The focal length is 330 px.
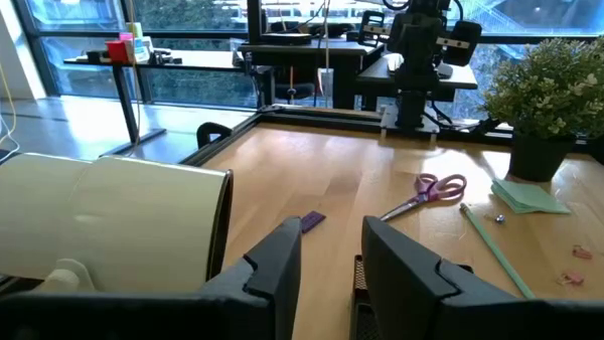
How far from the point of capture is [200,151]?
62.5 cm

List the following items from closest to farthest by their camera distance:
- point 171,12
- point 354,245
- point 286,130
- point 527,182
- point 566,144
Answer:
point 354,245 → point 566,144 → point 527,182 → point 286,130 → point 171,12

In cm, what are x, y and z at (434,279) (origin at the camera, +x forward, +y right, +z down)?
(6.4, 2.6, 2.2)

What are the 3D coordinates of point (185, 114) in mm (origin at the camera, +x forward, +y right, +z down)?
(3820, -1362, -653)

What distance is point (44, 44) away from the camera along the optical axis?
4121mm

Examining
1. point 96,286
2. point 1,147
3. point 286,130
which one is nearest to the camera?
point 96,286

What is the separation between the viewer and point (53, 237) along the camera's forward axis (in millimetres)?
204

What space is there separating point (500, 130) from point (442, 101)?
1.021 feet

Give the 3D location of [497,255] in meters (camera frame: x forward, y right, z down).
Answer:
(0.374, 0.227, 0.099)

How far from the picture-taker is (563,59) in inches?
17.99

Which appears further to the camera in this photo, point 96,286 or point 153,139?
point 153,139

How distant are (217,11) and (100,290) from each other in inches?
145.36

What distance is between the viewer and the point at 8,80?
3.972 meters

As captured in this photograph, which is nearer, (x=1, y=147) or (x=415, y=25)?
(x=415, y=25)

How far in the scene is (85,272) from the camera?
20.1 centimetres

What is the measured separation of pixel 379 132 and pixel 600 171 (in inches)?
16.03

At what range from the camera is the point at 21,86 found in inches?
160.58

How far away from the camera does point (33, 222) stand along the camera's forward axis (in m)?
0.204

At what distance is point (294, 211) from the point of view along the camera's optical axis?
46.1cm

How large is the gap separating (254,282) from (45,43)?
5430 mm

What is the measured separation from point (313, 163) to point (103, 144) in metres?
2.933

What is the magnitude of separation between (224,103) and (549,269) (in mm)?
3693

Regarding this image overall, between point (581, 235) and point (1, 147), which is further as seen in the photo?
point (1, 147)
